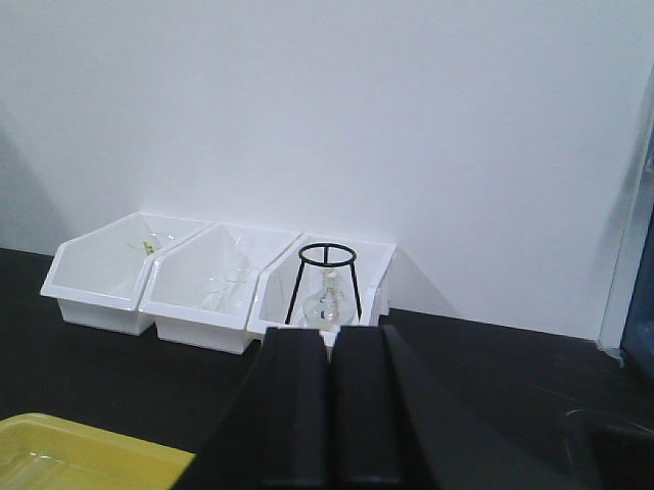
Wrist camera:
Q: Tell me how far it is between the point at x=585, y=62 and the point at x=271, y=372. Give it in cm. Number only.
A: 70.9
Q: At what distance from the camera does the point at x=562, y=256 appear? Give it in cm. Number only.
A: 74.0
Q: Calculate the distance from the point at x=562, y=256 to the point at x=335, y=77. Give it in cm. Number only.
A: 42.8
Q: Range to the point at x=585, y=62? Give it in cm. Number only.
A: 65.8
Q: From where this photo was taken, how far away is the point at x=271, y=372? Give it in cm. Number only.
A: 9.4
Q: please estimate depth for the point at x=452, y=312
Give it in cm. Number only.
A: 81.4
Q: What's the camera's distance to the point at x=108, y=200? Give it in cm. Number only.
A: 93.0
Q: Less than 140 cm from the camera: is that where the point at x=318, y=270 is? Write 1 for yes and 0 for no.
A: 1
